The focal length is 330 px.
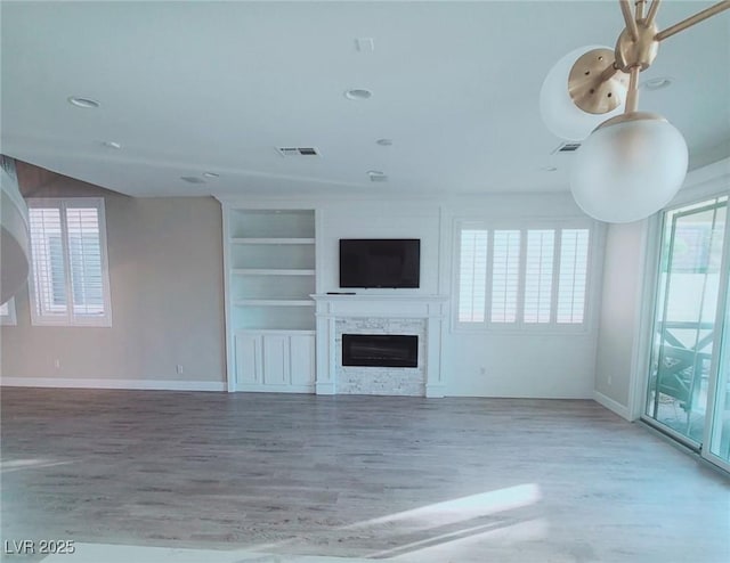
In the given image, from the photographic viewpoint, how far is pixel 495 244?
15.3 ft

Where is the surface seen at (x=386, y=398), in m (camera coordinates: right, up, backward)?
(0.30, -1.65, -4.73)

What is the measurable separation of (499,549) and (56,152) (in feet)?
15.6

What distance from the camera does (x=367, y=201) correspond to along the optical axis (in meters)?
4.72

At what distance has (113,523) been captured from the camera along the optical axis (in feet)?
7.75

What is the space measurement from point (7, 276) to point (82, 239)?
5.62 meters

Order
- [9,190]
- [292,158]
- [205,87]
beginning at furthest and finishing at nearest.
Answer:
[292,158], [205,87], [9,190]

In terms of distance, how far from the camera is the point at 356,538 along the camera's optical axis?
7.32ft

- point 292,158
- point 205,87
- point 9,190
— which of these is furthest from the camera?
point 292,158

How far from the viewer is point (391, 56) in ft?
5.48

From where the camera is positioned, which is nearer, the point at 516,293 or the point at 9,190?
the point at 9,190

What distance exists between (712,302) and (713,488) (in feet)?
5.33

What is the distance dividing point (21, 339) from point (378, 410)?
216 inches

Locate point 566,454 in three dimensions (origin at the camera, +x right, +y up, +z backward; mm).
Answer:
(1964, -1686, -3258)

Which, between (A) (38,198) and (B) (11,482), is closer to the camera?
(B) (11,482)

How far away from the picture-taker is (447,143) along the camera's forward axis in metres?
2.78

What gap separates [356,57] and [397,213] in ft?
10.2

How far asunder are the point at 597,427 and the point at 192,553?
14.2 ft

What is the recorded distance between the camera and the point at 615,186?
2.10 feet

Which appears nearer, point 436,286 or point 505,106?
point 505,106

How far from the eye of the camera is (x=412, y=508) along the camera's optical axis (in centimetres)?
252

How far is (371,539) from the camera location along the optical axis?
2227mm

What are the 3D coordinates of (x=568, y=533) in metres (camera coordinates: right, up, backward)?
(1.39, -1.72, -2.28)
